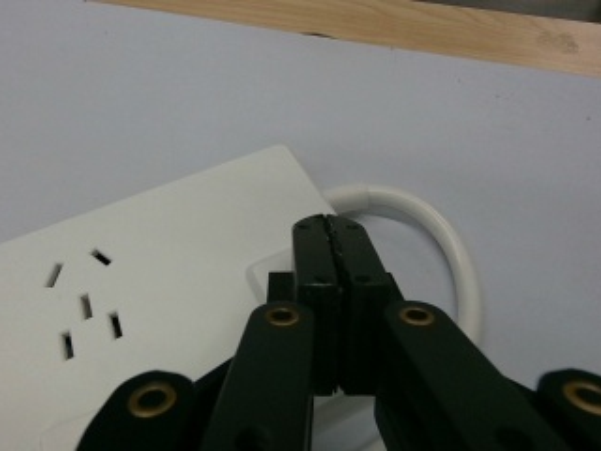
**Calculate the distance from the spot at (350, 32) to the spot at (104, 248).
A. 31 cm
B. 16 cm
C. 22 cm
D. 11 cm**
C.

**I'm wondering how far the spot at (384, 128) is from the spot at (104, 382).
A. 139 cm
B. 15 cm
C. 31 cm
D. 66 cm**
B.

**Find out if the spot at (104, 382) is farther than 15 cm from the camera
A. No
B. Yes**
A.

